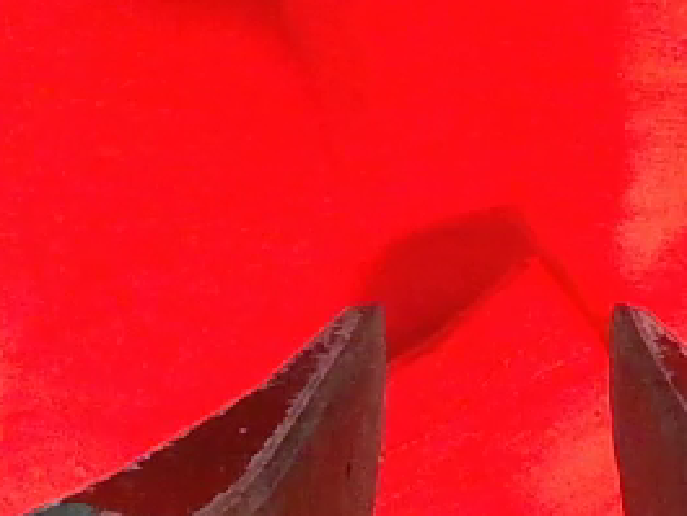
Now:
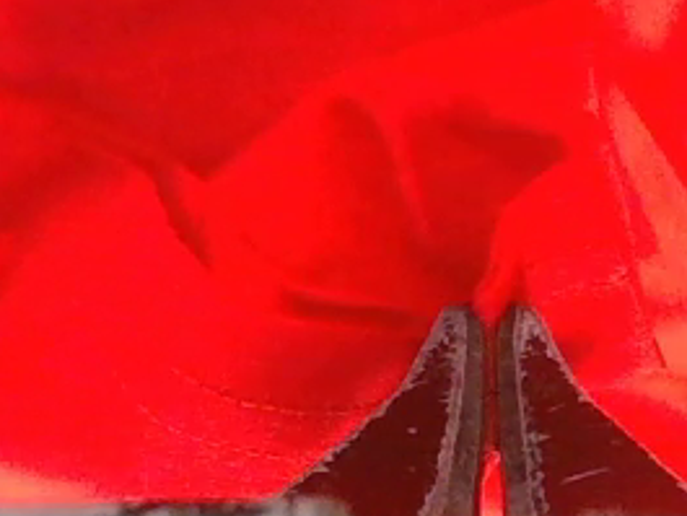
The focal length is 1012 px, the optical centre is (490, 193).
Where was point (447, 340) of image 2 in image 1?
on the gripper
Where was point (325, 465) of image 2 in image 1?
on the gripper
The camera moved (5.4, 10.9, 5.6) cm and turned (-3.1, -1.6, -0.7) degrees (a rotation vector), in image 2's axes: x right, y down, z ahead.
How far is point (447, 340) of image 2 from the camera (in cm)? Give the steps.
Same point in image 1: it moves with the camera, so can't triangulate
Depth ≈ 12.7 cm
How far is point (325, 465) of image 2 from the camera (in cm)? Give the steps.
Same point in image 1: it moves with the camera, so can't triangulate
Depth ≈ 8.9 cm
